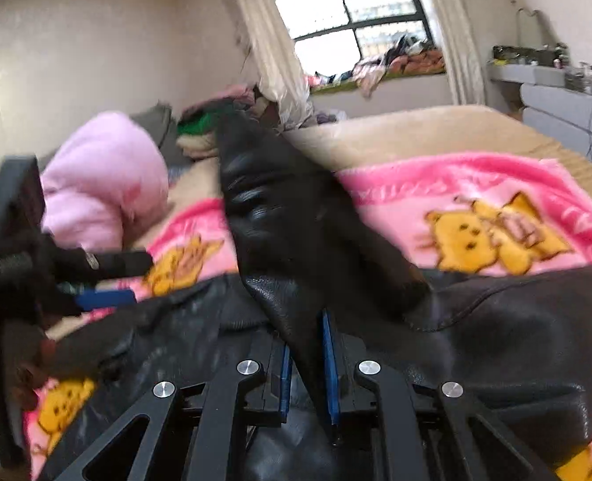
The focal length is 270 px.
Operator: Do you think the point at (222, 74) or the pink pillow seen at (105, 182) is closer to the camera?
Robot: pink pillow seen at (105, 182)
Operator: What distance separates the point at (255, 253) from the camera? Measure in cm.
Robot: 11.5
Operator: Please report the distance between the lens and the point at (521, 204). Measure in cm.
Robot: 32.4
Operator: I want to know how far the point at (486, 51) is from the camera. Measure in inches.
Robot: 63.3
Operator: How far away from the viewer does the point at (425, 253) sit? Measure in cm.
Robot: 33.5
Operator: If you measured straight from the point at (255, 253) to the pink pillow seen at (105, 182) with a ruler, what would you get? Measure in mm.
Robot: 825
